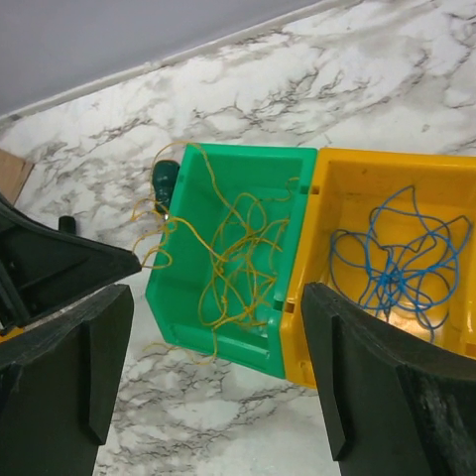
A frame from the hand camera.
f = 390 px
Relative to my fingertips, how far to the side is the smooth plastic yellow bin at column 353, row 180, in inches?
Answer: It comes to 4.1 inches to the right.
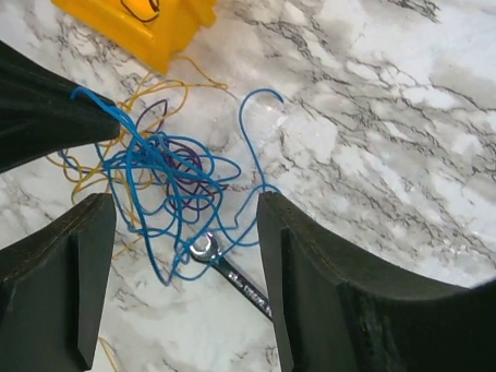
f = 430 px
Relative to my fingertips, how far to the side is the small wrench, in inches?
Answer: It comes to 0.4 inches to the right.
